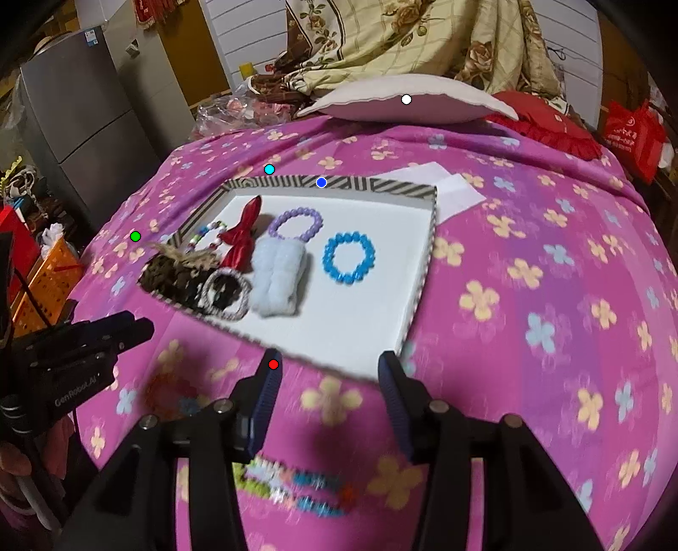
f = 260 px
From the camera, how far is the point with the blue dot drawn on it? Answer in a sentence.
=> Seen from the camera, the point with the blue dot drawn on it lies at a depth of 13 in.
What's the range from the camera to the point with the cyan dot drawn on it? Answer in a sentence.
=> The estimated depth of the point with the cyan dot drawn on it from the camera is 17 in.
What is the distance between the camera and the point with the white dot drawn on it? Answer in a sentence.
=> Measured from the camera, the point with the white dot drawn on it is 14 in away.
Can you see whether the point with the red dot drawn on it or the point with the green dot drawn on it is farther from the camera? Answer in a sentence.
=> Between the point with the red dot drawn on it and the point with the green dot drawn on it, the one lying at greater depth is the point with the green dot drawn on it.
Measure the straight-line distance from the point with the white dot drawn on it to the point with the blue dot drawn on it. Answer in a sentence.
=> The real-world distance between the point with the white dot drawn on it and the point with the blue dot drawn on it is approximately 10 in.
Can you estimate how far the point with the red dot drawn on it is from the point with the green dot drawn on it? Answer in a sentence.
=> The Euclidean distance from the point with the green dot drawn on it to the point with the red dot drawn on it measures 20 in.
